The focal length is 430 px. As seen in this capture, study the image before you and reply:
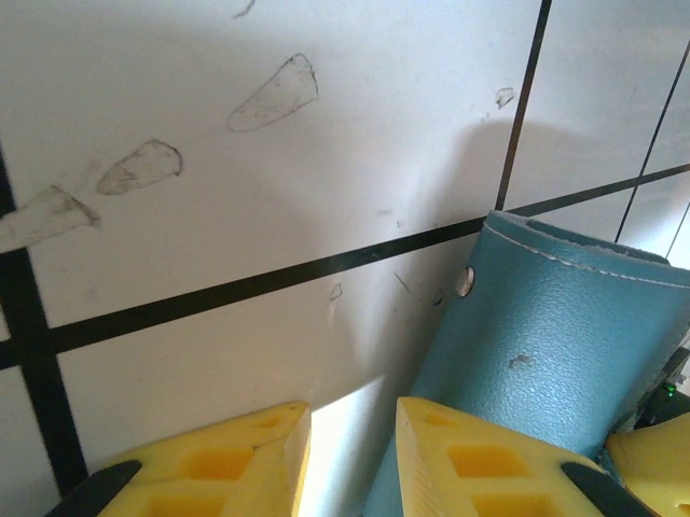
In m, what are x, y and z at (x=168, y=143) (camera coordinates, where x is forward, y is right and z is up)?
(0.053, -0.022, 0.015)

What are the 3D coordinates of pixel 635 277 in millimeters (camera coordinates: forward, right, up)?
(79, 55, -3)

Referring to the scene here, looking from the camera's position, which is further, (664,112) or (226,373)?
(664,112)

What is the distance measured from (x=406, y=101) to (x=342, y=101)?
1.5cm

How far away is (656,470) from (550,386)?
37 mm

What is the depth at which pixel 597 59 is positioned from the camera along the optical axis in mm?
112

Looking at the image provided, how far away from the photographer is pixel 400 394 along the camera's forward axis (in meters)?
0.114

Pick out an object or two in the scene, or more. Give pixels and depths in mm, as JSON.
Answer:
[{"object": "card holder", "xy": [561, 334], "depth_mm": 81}]

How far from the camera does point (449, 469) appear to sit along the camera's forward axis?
62 mm

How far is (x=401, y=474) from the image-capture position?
0.086 m

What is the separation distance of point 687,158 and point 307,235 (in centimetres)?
21.6

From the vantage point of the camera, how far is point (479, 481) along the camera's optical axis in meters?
0.058

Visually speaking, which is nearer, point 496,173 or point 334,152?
point 334,152

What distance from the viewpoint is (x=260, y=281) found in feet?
0.232

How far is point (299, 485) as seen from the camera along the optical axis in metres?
0.090

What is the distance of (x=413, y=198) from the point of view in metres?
0.087

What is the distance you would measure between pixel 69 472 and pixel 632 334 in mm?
101

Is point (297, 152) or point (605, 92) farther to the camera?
point (605, 92)
